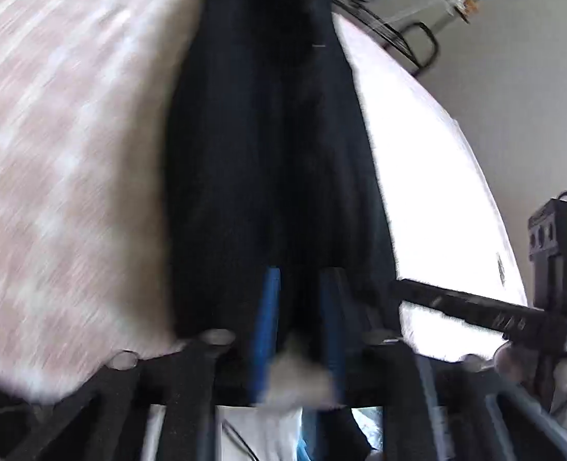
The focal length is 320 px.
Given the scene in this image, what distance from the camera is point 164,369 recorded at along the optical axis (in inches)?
2.59

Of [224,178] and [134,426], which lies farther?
[224,178]

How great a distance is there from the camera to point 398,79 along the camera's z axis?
1.779 feet

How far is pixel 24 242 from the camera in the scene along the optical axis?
0.123 meters

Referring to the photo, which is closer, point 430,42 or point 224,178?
point 224,178

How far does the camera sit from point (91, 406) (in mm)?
49

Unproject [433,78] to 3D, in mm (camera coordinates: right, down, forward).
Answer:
(820, -812, 1448)

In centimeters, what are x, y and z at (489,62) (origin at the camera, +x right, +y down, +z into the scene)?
(101.5, -79.9, 116.1)

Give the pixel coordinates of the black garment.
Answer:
(275,158)

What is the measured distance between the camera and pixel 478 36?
1.204 m

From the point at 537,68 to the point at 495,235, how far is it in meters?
1.059

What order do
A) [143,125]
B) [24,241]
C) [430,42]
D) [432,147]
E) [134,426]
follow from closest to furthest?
1. [134,426]
2. [24,241]
3. [143,125]
4. [432,147]
5. [430,42]

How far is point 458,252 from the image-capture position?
0.400 m

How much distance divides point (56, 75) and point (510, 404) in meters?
0.286

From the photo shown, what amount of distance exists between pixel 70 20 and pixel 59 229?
20.0 centimetres

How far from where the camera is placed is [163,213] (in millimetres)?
175

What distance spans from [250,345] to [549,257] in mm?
216

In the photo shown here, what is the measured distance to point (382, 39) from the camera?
114.0 centimetres
